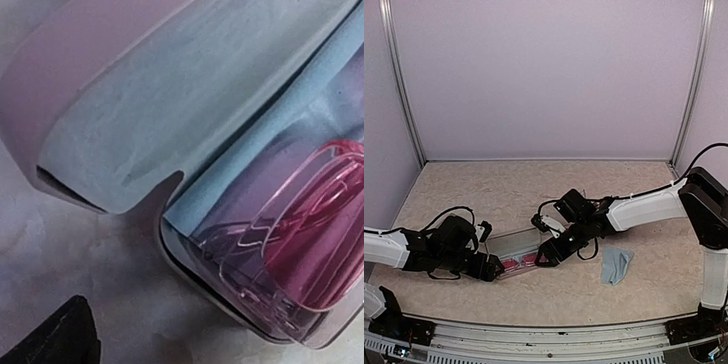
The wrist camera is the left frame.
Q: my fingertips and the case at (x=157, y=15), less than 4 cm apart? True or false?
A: False
